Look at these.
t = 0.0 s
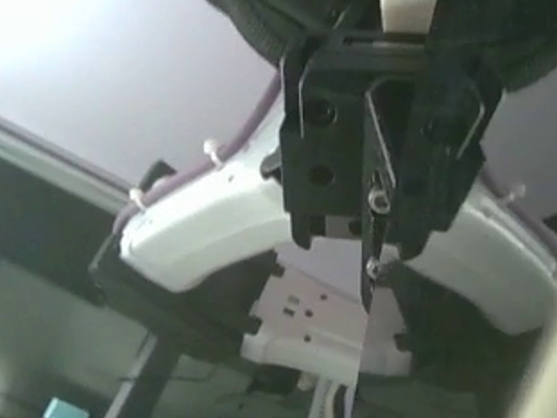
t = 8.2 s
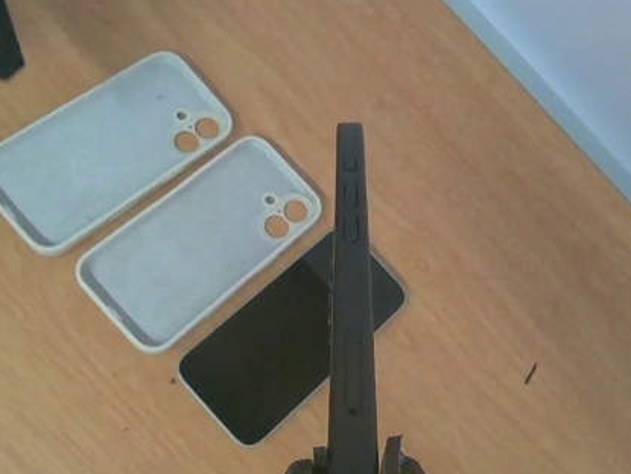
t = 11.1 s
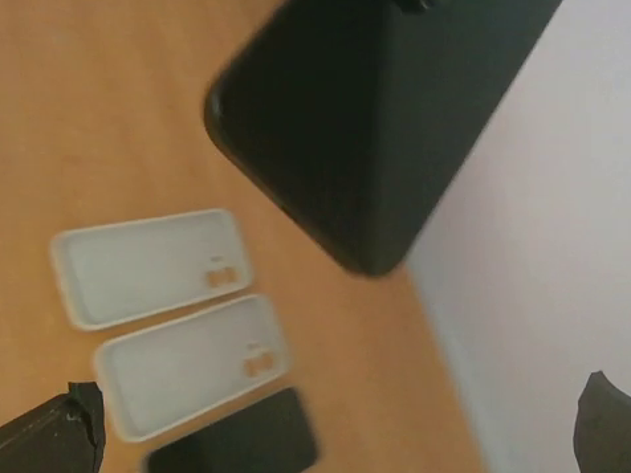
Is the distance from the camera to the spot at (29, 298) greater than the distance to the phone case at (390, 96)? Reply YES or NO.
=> YES
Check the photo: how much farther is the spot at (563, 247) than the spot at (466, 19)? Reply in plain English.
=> Behind the spot at (466, 19), at a greater camera distance, sits the spot at (563, 247), by 34.0 cm.
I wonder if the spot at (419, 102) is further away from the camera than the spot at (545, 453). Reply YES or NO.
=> NO
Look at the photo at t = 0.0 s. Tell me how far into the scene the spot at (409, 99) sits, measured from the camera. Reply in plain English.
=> Measured from the camera, the spot at (409, 99) is 15.4 cm away.
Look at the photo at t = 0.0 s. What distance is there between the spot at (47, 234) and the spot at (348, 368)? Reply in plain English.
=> The spot at (348, 368) lies at a distance from the spot at (47, 234) of about 56.9 cm.
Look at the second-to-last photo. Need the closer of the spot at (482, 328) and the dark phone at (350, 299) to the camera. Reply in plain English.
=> Between the dark phone at (350, 299) and the spot at (482, 328), the nearer to the camera turns out to be the dark phone at (350, 299).
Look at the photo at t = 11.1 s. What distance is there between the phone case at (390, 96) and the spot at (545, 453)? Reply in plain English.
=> The spot at (545, 453) lies at a distance from the phone case at (390, 96) of about 55.0 cm.
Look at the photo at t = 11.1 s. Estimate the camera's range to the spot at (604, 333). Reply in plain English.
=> The spot at (604, 333) appears at a camera distance of 48.3 cm.
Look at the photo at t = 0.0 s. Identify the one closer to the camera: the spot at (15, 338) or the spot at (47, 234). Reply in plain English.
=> In the comparison between the spot at (15, 338) and the spot at (47, 234), the closer to the camera is the spot at (47, 234).
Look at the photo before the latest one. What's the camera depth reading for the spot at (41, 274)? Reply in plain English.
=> From the lens, the spot at (41, 274) is about 36.3 cm away.
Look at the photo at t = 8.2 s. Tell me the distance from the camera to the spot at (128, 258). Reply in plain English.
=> The scene depth at the spot at (128, 258) is 37.2 cm.
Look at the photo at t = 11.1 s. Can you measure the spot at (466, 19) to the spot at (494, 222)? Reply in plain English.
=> Taking depth into account, the spot at (466, 19) and the spot at (494, 222) are 41.7 cm apart.
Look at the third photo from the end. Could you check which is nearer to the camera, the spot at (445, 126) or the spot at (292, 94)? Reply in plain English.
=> Between the spot at (445, 126) and the spot at (292, 94), the lens is nearest to the spot at (445, 126).
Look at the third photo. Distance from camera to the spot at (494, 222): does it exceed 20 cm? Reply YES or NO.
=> YES
